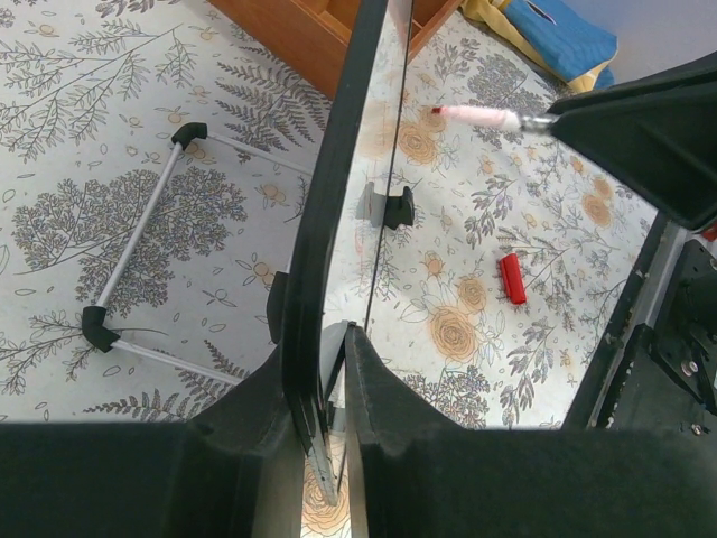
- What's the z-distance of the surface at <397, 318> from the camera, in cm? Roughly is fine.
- 33 centimeters
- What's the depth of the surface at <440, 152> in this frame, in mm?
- 428 millimeters
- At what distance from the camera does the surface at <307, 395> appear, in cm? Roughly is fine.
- 9 centimeters
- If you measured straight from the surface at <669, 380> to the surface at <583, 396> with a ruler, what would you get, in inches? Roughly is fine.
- 4 inches
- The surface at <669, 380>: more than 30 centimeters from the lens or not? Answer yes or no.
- yes
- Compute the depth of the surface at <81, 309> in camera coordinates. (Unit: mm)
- 240 millimeters
